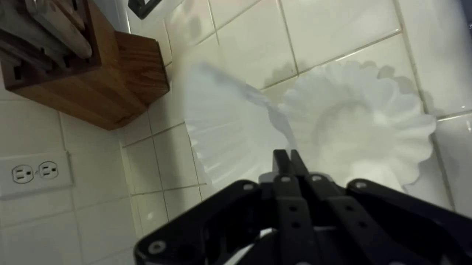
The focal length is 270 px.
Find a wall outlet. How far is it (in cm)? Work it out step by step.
Position in the image: (40, 173)
Edge pixels: (31, 154), (36, 192)
Apparent size = sqrt((36 - 31)^2 + (192 - 154)^2) = 38 px
Actual size: about 7.4 cm
Depth = focal length * actual size / apparent size = 270 * 7.4 / 38 = 52.6 cm
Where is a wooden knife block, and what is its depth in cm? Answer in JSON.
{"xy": [132, 80], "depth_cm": 45.1}
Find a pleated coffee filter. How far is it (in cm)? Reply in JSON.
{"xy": [232, 136], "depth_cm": 22.0}
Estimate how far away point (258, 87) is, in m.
0.371
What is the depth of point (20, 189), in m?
0.497
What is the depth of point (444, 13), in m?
0.232
